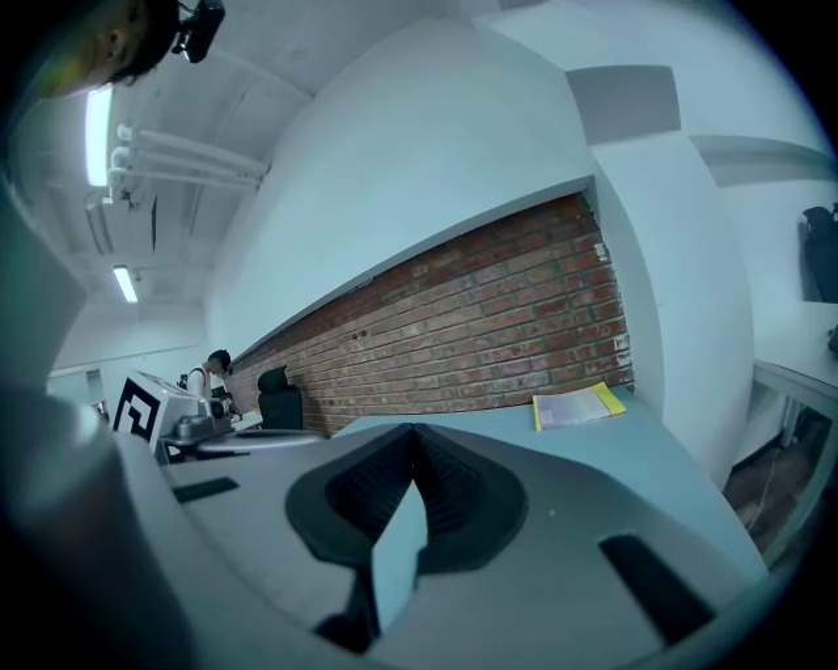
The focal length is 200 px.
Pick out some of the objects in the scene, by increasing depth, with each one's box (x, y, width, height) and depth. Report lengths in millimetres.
1. yellow and white booklet: [533, 382, 93, 50], 448 mm
2. black office chair: [258, 366, 44, 65], 1189 mm
3. white desk: [232, 411, 31, 21], 1515 mm

